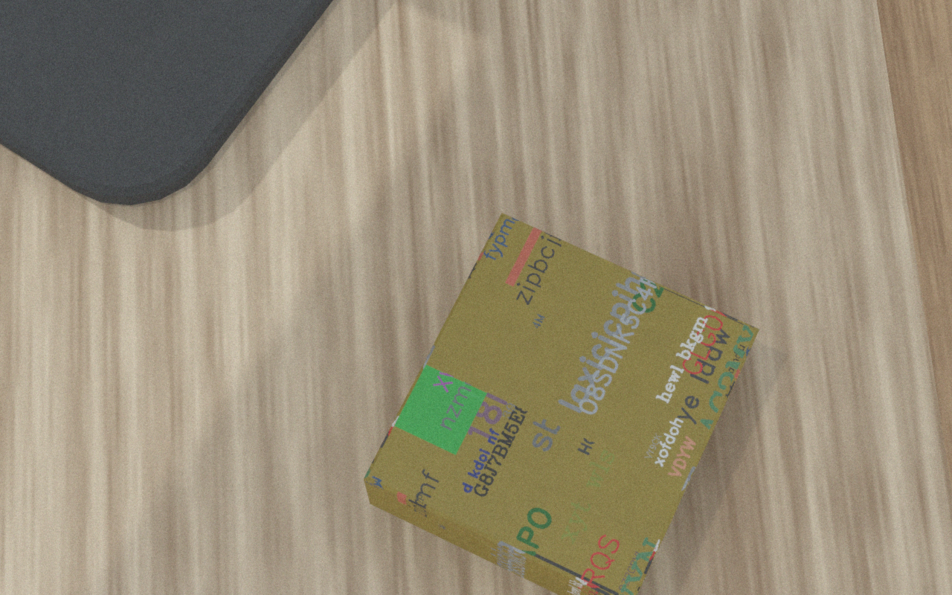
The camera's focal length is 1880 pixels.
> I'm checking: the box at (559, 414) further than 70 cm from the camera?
No
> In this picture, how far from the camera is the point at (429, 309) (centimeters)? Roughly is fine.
Approx. 50 cm
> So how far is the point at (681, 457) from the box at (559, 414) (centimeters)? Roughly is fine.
Approx. 3 cm
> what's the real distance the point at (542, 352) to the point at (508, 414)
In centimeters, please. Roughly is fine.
Approx. 2 cm
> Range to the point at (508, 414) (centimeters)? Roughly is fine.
Approx. 46 cm
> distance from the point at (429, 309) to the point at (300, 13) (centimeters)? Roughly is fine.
Approx. 9 cm
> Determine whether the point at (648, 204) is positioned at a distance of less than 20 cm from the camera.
No
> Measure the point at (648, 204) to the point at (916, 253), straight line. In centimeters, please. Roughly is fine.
Approx. 70 cm
